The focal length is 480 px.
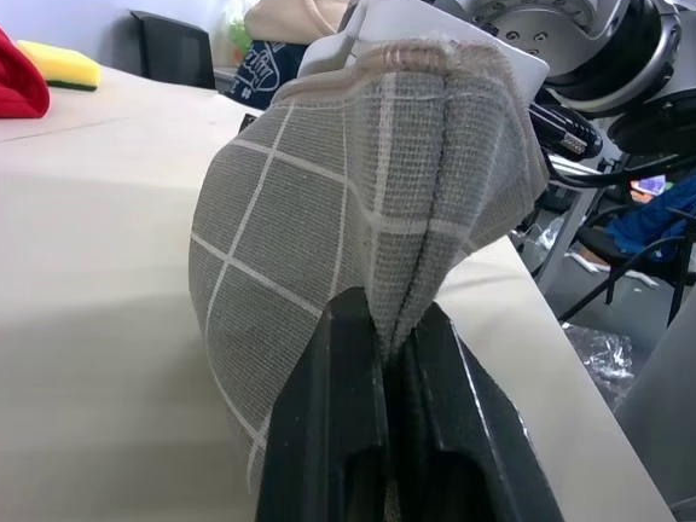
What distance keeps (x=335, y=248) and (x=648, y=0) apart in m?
0.23

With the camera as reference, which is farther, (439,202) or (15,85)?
(15,85)

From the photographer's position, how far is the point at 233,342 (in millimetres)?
122

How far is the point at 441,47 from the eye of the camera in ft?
0.24

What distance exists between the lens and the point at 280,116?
0.14 m

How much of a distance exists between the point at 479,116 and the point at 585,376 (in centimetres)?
22.6

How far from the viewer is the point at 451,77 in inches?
2.89

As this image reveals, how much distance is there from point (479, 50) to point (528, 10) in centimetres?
17.2

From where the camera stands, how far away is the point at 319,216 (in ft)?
0.38

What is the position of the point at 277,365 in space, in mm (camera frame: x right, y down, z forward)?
(-16, 24, 110)

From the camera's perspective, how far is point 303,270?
0.11m

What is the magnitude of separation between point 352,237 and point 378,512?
6.0 centimetres

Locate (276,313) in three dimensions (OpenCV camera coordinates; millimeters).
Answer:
(-17, 13, 115)

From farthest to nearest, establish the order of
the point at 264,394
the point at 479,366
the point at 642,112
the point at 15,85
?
the point at 15,85 > the point at 642,112 > the point at 264,394 > the point at 479,366

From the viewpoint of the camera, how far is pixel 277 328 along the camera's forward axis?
0.11 meters

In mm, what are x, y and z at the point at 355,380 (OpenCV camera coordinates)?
(1, 16, 62)

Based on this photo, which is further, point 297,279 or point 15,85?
point 15,85

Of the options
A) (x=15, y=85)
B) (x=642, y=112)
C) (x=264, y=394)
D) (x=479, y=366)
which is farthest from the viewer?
(x=15, y=85)

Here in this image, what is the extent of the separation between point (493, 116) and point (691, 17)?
270mm

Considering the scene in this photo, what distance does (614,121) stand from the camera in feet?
0.90

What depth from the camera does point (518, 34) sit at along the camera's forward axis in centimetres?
22.5

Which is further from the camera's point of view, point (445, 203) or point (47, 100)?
point (47, 100)
